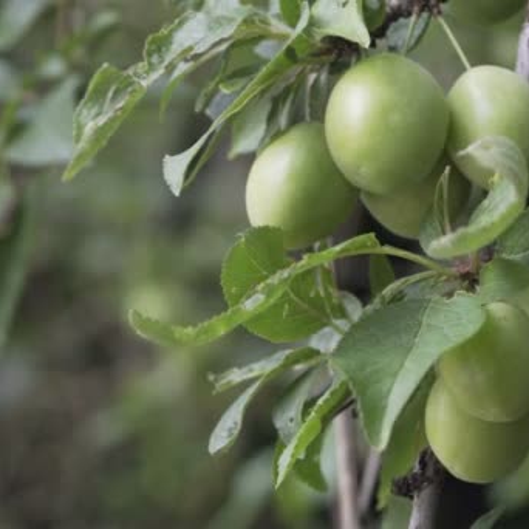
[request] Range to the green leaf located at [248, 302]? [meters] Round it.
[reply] 0.47m
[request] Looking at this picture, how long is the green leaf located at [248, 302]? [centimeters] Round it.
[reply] 6cm
